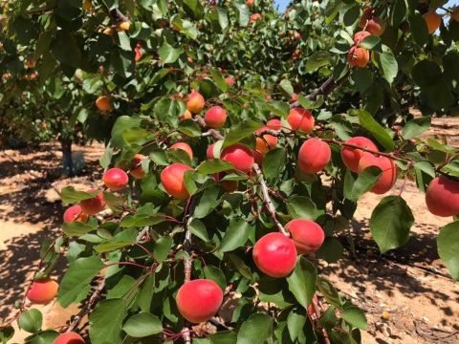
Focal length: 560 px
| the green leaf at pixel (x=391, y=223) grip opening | 5.1 cm. |
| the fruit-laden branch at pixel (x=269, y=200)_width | 0.8 cm. |
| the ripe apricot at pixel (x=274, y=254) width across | 5.2 cm. |
